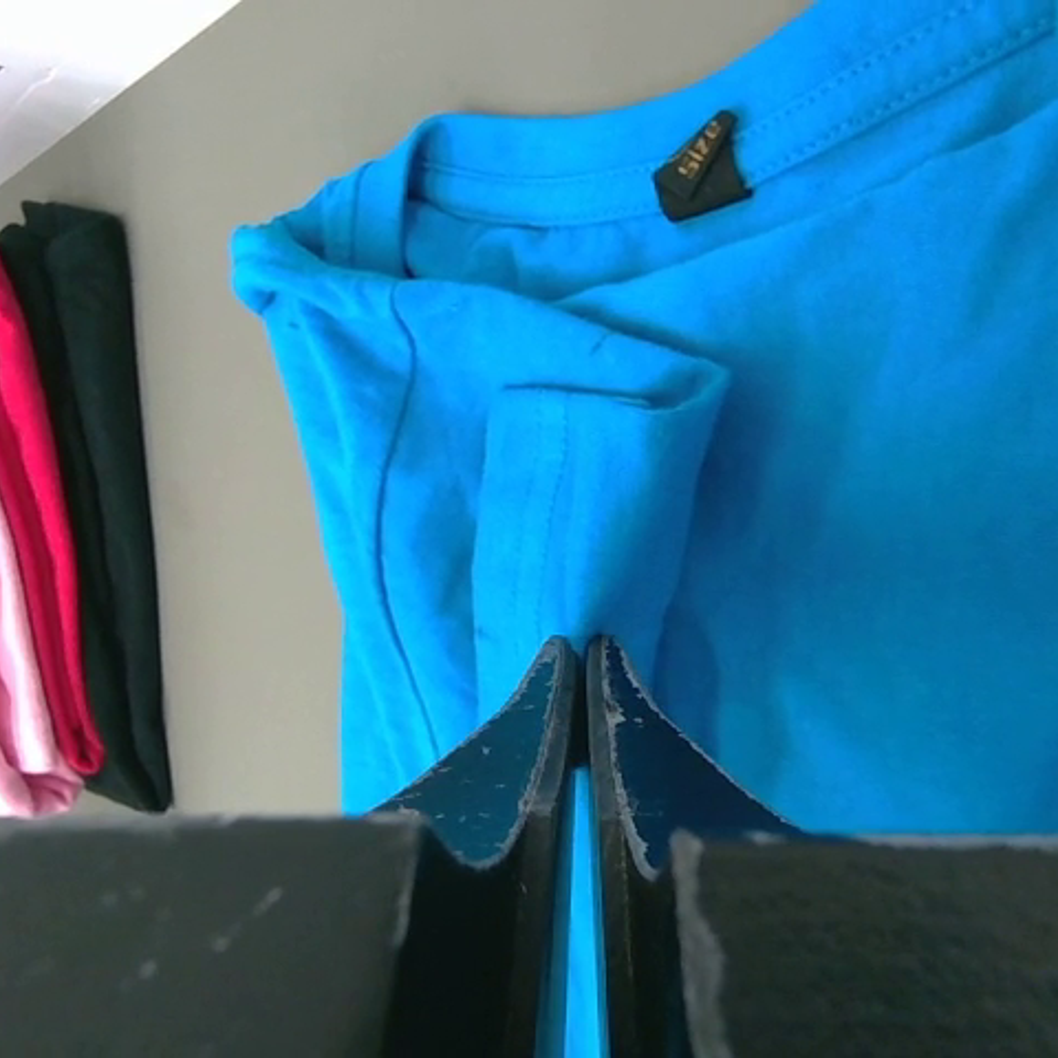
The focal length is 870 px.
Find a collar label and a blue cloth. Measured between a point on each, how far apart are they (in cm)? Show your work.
Collar label: pixel (699, 164), depth ~ 15.8 cm
Blue cloth: pixel (565, 510), depth ~ 16.6 cm
Gap across the image ~ 6.8 cm
Depth gap = 16.6 - 15.8 = 0.8 cm
Straight-line distance = sqrt(gap across the image**2 + depth gap**2) = sqrt(6.8**2 + 0.8**2) = 6.8 cm
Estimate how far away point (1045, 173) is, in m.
0.120
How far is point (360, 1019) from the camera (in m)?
0.029
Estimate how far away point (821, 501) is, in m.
0.151
